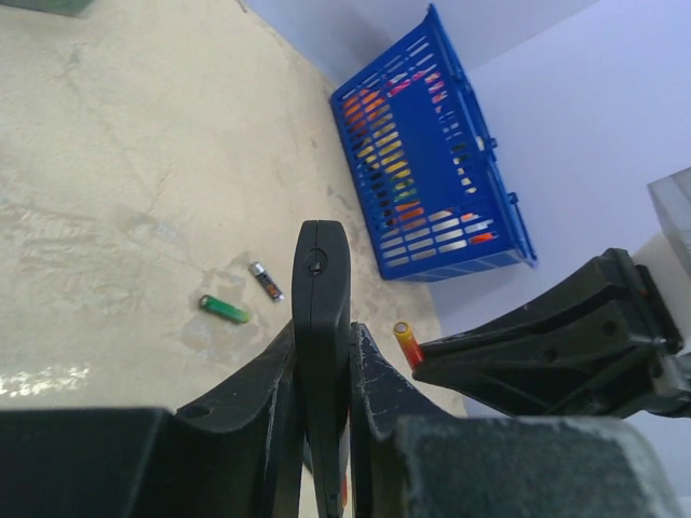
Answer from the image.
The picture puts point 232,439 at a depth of 0.050 m.
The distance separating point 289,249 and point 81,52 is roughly 0.238 m.
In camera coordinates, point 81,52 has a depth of 0.293 m.
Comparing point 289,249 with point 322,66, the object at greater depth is point 322,66.
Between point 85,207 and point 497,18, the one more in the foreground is point 85,207.
